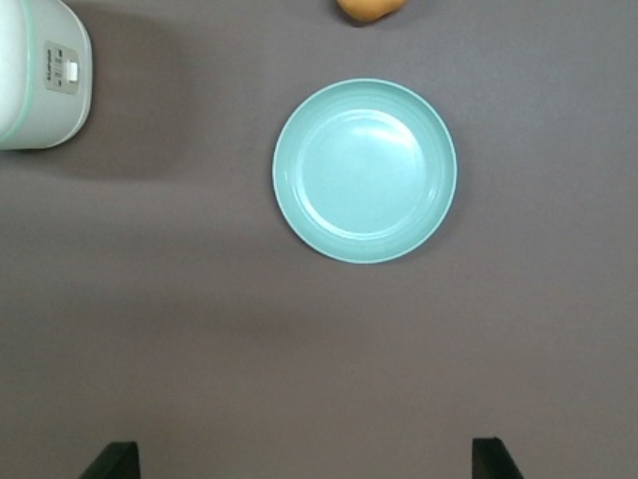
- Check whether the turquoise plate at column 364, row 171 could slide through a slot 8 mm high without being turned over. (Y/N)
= N
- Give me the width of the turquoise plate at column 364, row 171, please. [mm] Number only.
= 198
